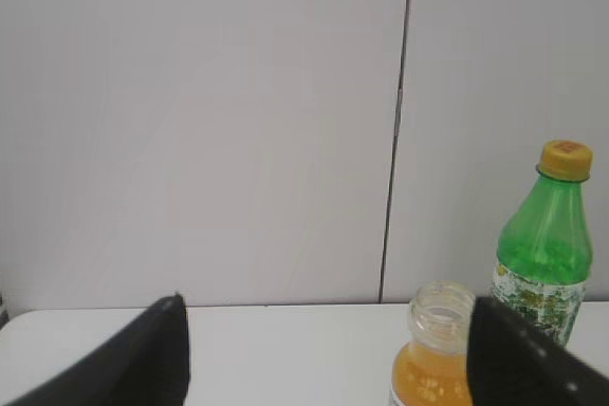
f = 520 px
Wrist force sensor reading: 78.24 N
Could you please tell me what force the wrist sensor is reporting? 78.24 N
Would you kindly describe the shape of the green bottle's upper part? Tapered, narrowing towards the top
Determine the axial distance between the fingertips and the capless NFC orange juice located at (430, 397). Measure in cm. Write numbers in words. Thirteen centimetres
If I want the jaws centered on the capless NFC orange juice located at (430, 397) vertically in the wrist view, how far up or down do I go? Measure in cm. Write numbers in words. Down: thirteen centimetres
The capless NFC orange juice located at (430, 397), left or right of the fingertips, and how much? Measure in cm. Write numbers in words. Right: six centimetres
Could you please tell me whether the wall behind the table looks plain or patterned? Plain, with a dark vertical seam
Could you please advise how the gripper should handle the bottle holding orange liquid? Grip gently and keep it upright
